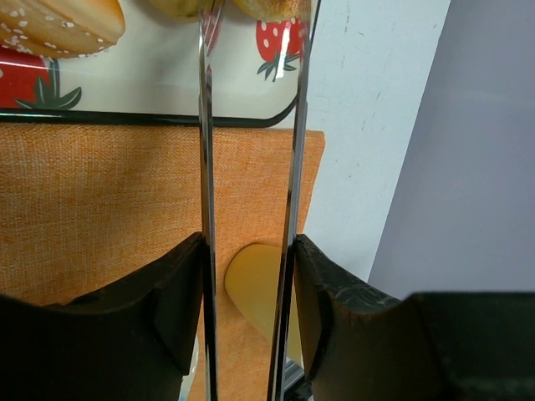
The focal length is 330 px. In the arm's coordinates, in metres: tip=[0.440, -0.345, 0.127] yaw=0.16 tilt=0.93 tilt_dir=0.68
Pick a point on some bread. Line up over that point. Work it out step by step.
Bread: at (48, 28)
Spot straight below the gripper: (142, 186)
Error right in the image ~ -0.041 m
Error up in the image ~ 0.087 m
Image right, in the arm's axes = (cos(yaw), sin(yaw)) = (cos(0.16), sin(0.16)) = (0.987, 0.159)
Image up, in the arm's axes = (-sin(yaw), cos(yaw)) = (-0.159, 0.987)
Move = error right * image right + error up * image up = -0.041 * (0.987, 0.159) + 0.087 * (-0.159, 0.987) = (-0.054, 0.079) m
Target = tip + move = (0.440, -0.345) + (-0.054, 0.079) = (0.386, -0.266) m
Length of the move = sqrt((-0.054)**2 + 0.079**2) = 0.096 m
Lined up already (within 0.02 m)? 0.096 >= 0.02, so no
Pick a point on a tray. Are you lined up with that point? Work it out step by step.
Tray: at (140, 81)
Spot straight below the gripper: (142, 186)
Error right in the image ~ 0.013 m
Error up in the image ~ 0.061 m
Image right, in the arm's axes = (cos(yaw), sin(yaw)) = (cos(0.16), sin(0.16)) = (0.987, 0.159)
Image up, in the arm's axes = (-sin(yaw), cos(yaw)) = (-0.159, 0.987)
Move = error right * image right + error up * image up = 0.013 * (0.987, 0.159) + 0.061 * (-0.159, 0.987) = (0.003, 0.062) m
Target = tip + move = (0.440, -0.345) + (0.003, 0.062) = (0.443, -0.283) m
Length of the move = sqrt(0.003**2 + 0.062**2) = 0.062 m
Lined up (within 0.02 m)? 0.062 >= 0.02, so no
